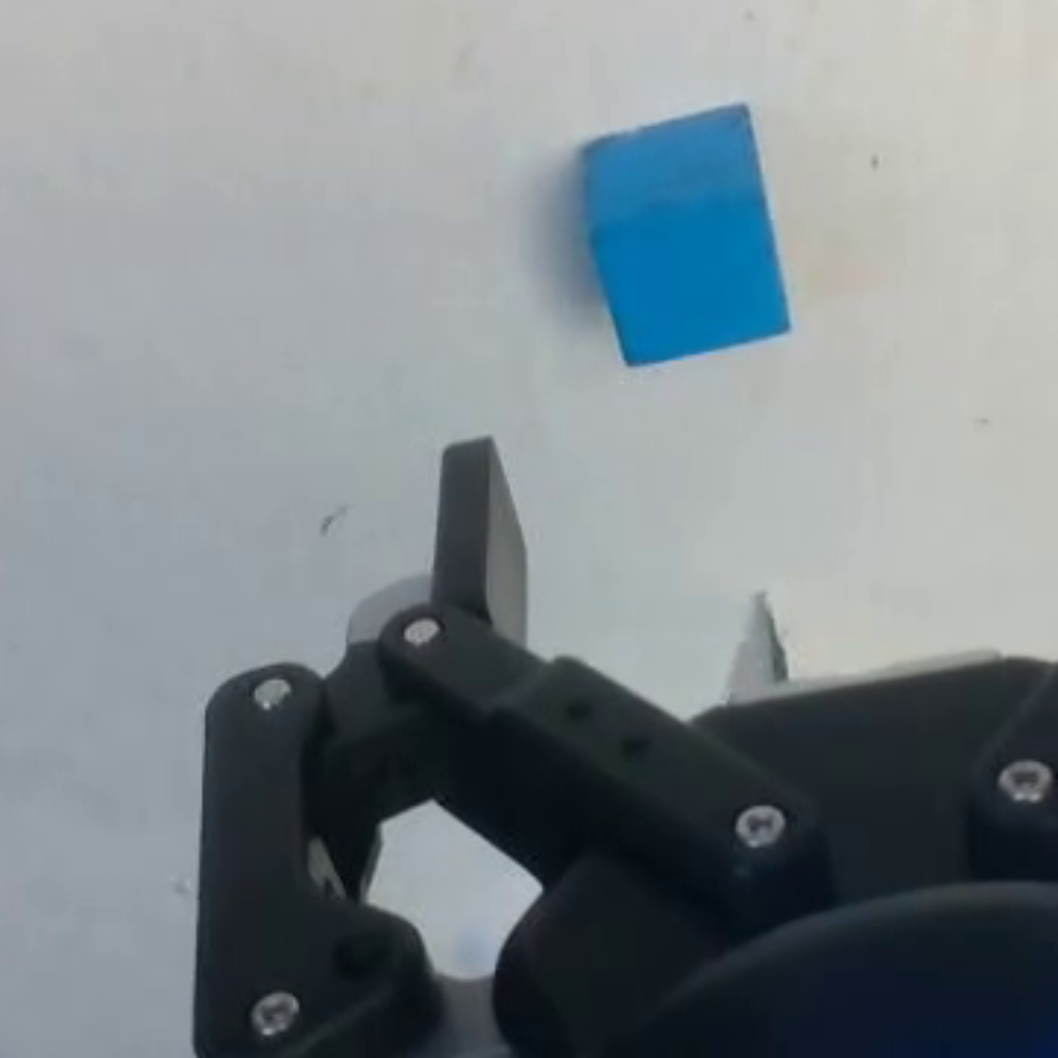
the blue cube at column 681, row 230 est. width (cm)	5
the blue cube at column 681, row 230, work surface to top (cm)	5
